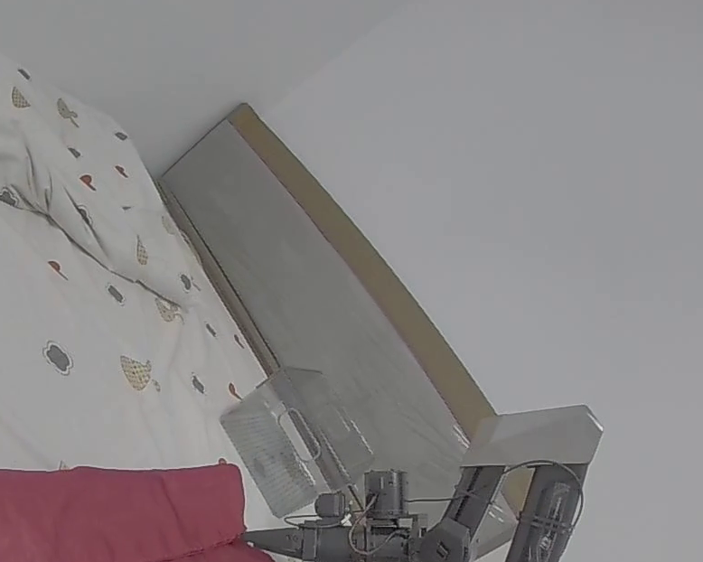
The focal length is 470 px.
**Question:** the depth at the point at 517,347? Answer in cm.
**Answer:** Approx. 128.4 cm.

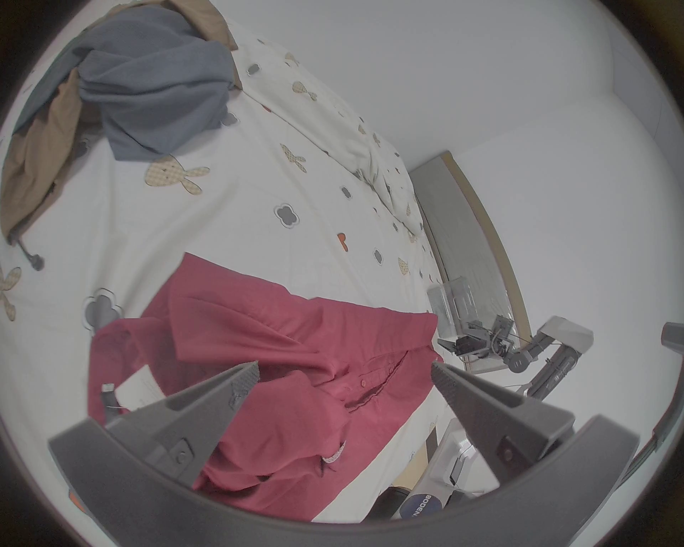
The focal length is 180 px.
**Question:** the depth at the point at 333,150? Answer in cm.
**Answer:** Approx. 49.0 cm.

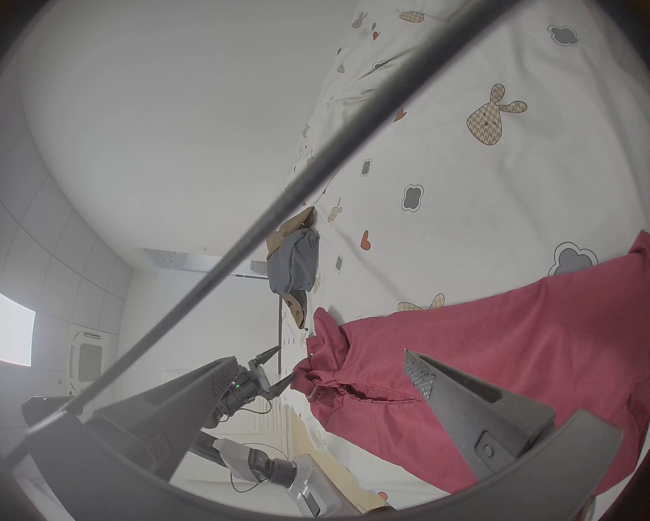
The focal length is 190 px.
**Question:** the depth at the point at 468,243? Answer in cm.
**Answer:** Approx. 17.9 cm.

